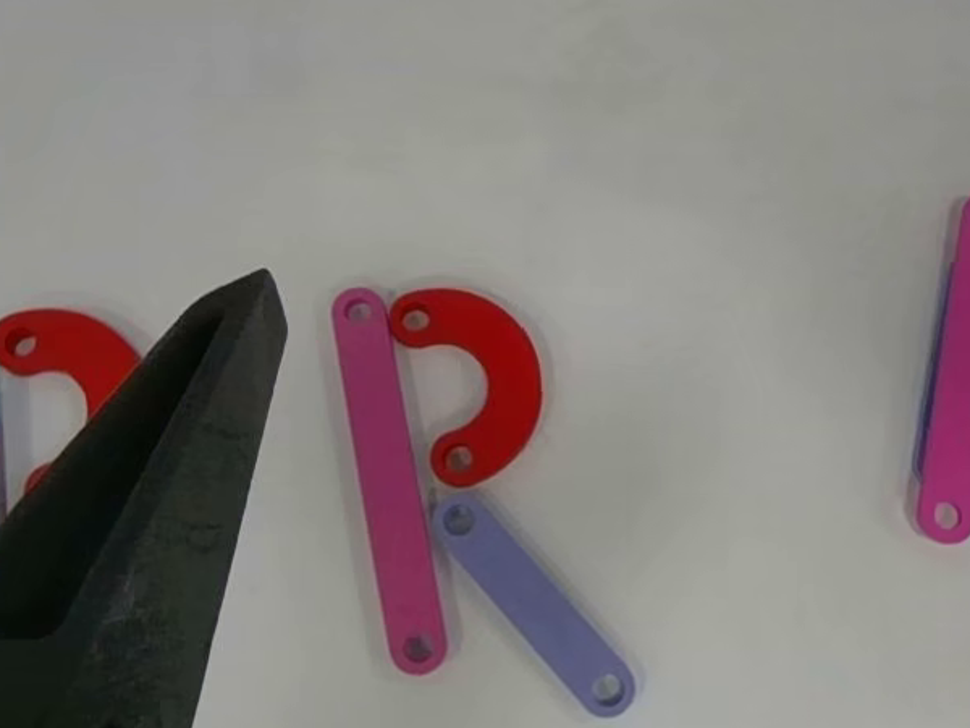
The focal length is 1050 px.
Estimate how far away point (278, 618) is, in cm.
33.1
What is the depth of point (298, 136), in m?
0.386
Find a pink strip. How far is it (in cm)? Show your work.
Pixel: (400, 541)
Edges: (353, 288), (423, 672)
Size in the image = √((423 − 353)² + (672 − 288)²) = 390 px
Real size ≈ 13.0 cm
Distance from the camera = focal length × real size / size in the image = 1050 × 13.0 / 390 = 35.0 cm
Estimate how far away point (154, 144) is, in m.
0.381
